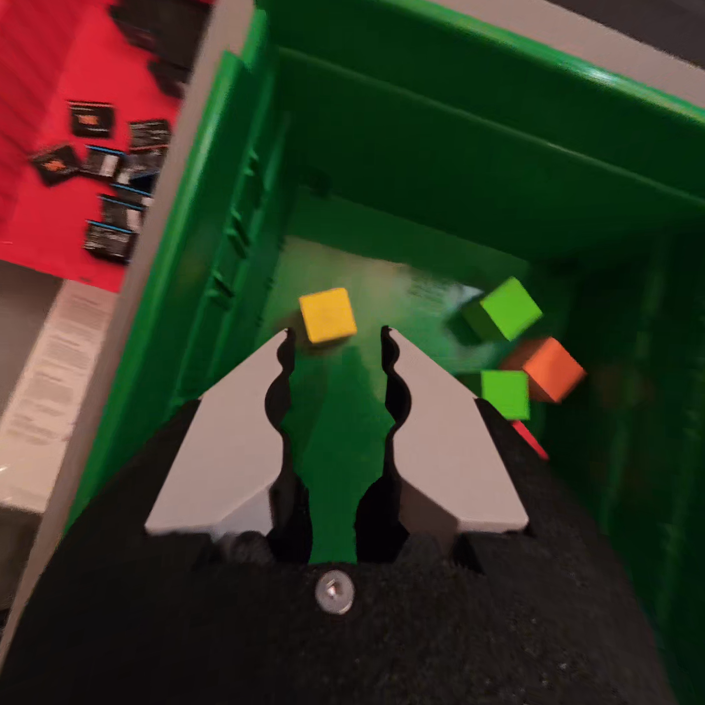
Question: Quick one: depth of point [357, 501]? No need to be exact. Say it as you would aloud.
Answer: Nineteen centimetres.

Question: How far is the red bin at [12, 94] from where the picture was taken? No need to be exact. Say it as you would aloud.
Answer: Thirty-nine centimetres.

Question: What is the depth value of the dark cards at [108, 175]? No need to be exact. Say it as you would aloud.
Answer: Forty-two centimetres.

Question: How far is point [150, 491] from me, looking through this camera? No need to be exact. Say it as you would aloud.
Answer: Seven centimetres.

